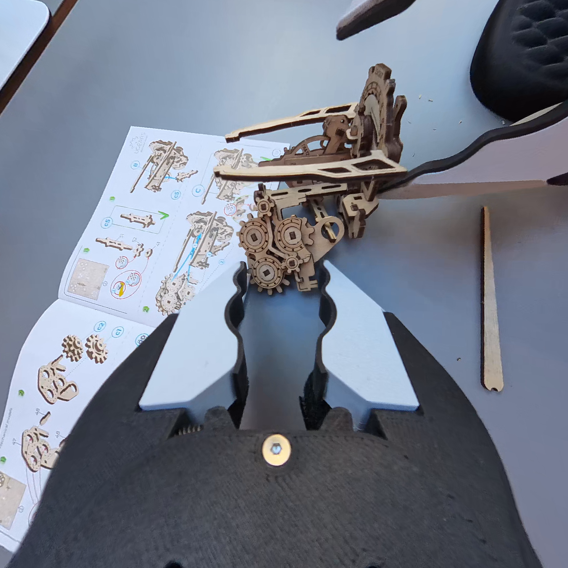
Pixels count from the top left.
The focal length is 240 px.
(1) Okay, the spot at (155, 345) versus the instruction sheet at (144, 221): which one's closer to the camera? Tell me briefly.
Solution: The spot at (155, 345) is nearer the lens.
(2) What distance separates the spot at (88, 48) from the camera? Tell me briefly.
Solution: Depth: 23.2 cm.
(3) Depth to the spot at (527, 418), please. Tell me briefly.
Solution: Roughly 12.2 cm.
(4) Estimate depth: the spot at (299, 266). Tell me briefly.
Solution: The depth is 13.7 cm.
